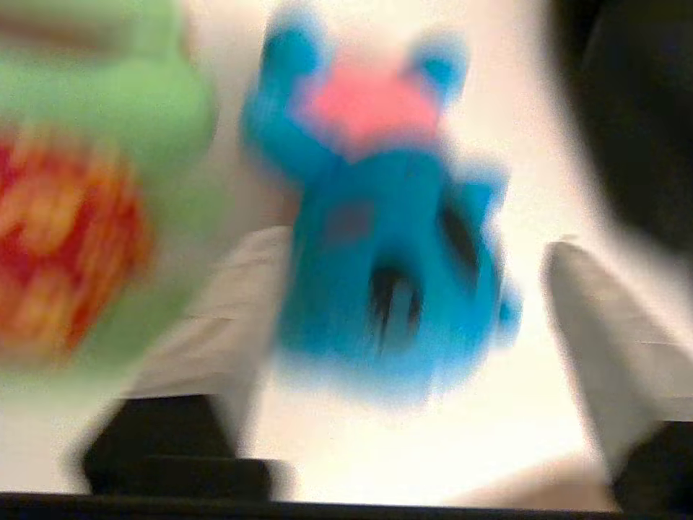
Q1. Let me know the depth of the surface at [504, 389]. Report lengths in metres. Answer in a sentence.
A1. It's about 0.273m away.

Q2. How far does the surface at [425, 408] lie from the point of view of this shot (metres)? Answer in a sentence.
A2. I'd say 0.247m.

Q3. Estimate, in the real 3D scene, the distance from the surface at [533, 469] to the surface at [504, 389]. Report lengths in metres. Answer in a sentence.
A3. I get 0.047m.

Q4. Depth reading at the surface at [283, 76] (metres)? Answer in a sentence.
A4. That's 0.210m.

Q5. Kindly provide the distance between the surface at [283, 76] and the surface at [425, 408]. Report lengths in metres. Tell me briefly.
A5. Estimated: 0.180m.

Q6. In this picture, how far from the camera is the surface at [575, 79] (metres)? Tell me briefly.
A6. Looks like 0.412m.

